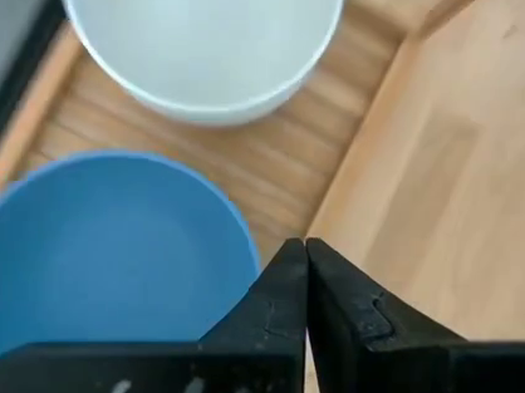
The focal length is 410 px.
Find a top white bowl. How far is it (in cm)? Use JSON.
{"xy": [206, 30], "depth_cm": 26.0}
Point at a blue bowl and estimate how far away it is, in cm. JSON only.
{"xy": [111, 254], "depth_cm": 23.0}
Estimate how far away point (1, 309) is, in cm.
19.9
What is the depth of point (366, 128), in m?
0.329
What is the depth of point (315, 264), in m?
0.087
